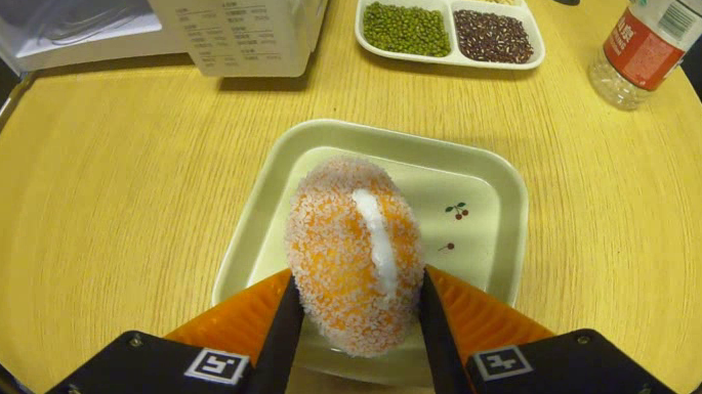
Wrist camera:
Does the point at <137, 98> appear closer to the camera than the point at <477, 269> in this picture? Answer: No
Camera distance of the point at <553, 93>, in inches? Answer: 7.8
Report the point-to-point distance between the point at <581, 165> and the point at <388, 150>. [inches] Answer: 5.2
Looking at this photo, what's the depth of the point at <275, 138>, in inches? Answer: 7.9
